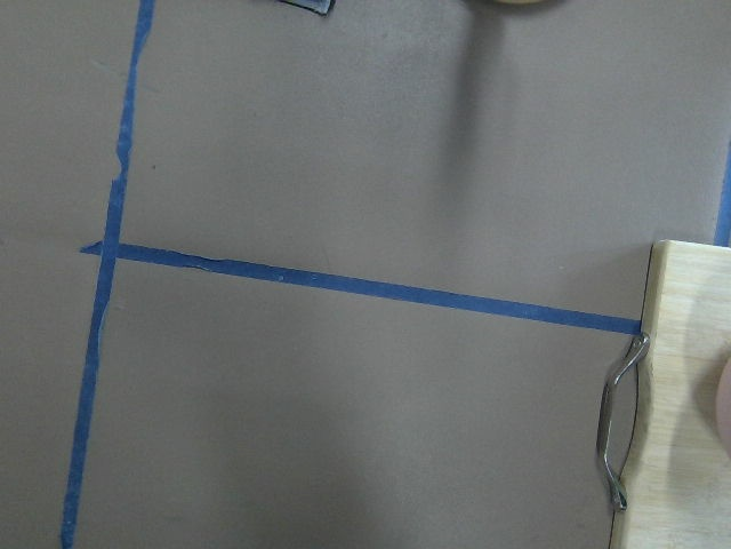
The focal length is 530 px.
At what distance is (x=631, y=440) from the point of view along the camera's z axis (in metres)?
0.353

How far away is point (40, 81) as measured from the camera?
13.49 inches

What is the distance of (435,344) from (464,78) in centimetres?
17.7

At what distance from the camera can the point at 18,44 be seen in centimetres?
34.2

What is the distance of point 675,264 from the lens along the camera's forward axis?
339 millimetres

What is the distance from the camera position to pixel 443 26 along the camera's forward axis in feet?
1.138

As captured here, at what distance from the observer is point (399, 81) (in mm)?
347

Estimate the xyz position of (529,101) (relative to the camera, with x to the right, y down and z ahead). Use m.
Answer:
(0.107, -0.113, 0.349)

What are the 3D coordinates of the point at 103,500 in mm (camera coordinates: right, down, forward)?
(-174, 150, 349)

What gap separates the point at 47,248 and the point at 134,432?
13.3 centimetres

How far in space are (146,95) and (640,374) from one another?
1.222 feet

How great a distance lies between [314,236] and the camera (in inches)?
13.70

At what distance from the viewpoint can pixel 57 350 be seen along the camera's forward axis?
346 millimetres

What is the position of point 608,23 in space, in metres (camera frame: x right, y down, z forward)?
(0.160, -0.165, 0.349)

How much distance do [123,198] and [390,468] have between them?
25.0 centimetres

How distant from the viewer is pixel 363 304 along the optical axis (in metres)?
0.350

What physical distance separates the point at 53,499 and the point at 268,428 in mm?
150

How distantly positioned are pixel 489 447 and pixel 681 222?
0.198 m
